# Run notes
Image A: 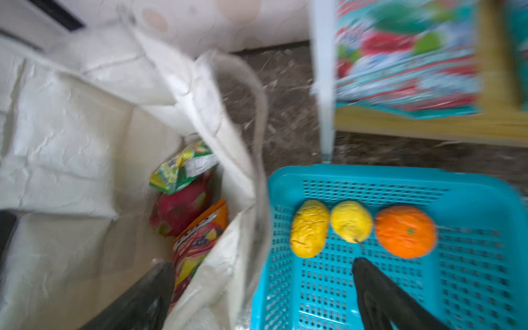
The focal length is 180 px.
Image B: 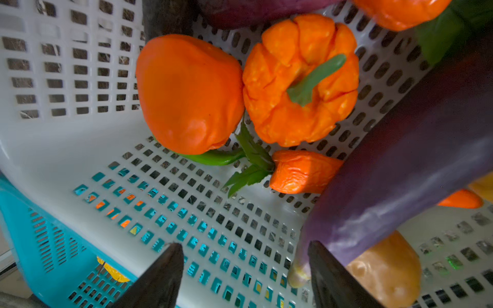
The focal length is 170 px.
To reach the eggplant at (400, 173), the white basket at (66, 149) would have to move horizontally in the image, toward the right.
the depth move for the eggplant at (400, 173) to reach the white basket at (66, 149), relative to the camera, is farther
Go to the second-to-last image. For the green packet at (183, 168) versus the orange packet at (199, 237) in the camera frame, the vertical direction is up.
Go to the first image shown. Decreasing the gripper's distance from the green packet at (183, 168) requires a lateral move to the left.
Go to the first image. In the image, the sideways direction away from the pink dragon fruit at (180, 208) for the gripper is right.
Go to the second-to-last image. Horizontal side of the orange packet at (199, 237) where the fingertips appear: right
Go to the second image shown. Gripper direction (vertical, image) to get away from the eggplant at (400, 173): down.
